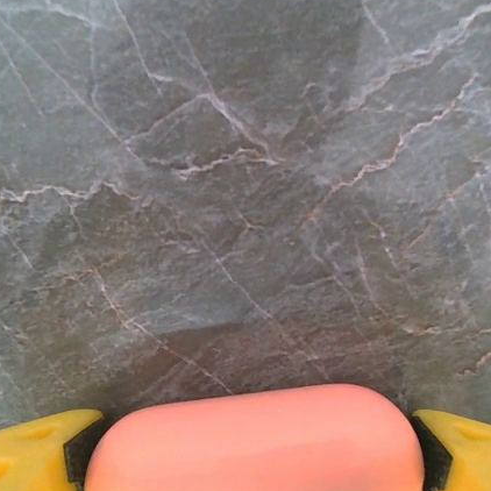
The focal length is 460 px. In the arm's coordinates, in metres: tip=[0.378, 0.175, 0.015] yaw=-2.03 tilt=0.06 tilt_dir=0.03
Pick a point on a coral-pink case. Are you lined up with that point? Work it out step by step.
Coral-pink case: pixel (253, 461)
Spot straight below the gripper: (256, 430)
Error right in the picture ≈ 0.000 m
Error up in the picture ≈ 0.010 m (measured parallel to the ground, though from here the point appears below the landing spot)
Picture right, in the arm's axes = (cos(yaw), sin(yaw)) = (cos(-2.03), sin(-2.03)) = (-0.443, -0.896)
Picture up, in the arm's axes = (-sin(yaw), cos(yaw)) = (0.896, -0.443)
Move = error right × picture right + error up × picture up = 0.000 × (-0.443, -0.896) + 0.010 × (0.896, -0.443) = (0.009, -0.004) m
Target = tip + move = (0.378, 0.175) + (0.009, -0.004) = (0.387, 0.171) m
Distance to move = √(0.009² + (-0.004)²) = 0.010 m
Lined up (within 0.02 m)? 0.010 < 0.02, so yes
